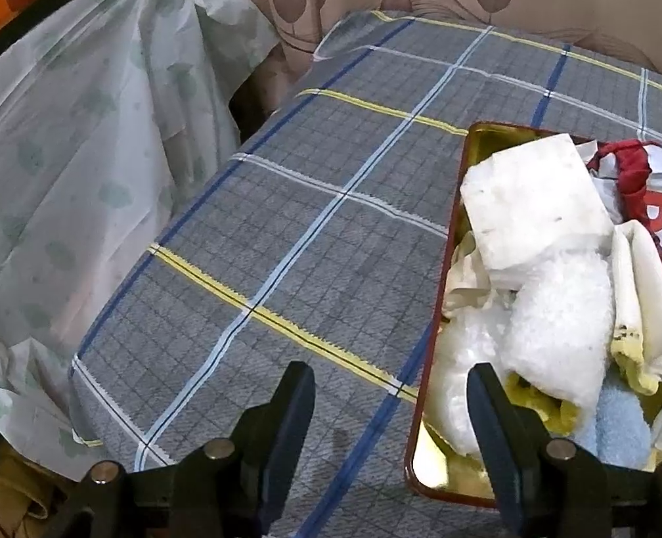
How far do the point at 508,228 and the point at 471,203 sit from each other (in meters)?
0.025

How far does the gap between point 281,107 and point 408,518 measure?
0.365 metres

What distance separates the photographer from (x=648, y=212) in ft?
0.605

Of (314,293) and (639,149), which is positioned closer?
(639,149)

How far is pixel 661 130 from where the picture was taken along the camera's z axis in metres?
0.287

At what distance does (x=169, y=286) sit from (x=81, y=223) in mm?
464

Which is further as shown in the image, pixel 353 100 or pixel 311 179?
pixel 353 100

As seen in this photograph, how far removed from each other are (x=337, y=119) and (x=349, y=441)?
10.69 inches

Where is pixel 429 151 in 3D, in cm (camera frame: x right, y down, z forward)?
(7.8, -9.6, 31.0)

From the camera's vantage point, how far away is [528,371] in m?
0.128

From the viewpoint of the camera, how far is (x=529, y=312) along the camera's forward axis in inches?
5.56

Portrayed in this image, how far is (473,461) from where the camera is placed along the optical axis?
16.0 cm

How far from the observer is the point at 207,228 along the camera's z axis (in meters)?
0.297

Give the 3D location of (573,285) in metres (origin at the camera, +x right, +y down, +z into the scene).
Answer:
(0.097, 0.007, 0.141)

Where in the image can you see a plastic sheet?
(35, 150)

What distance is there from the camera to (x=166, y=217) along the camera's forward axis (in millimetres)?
678

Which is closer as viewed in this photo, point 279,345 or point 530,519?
point 530,519

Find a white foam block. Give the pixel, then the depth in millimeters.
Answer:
(534, 203), 181 millimeters

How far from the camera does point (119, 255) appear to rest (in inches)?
25.56
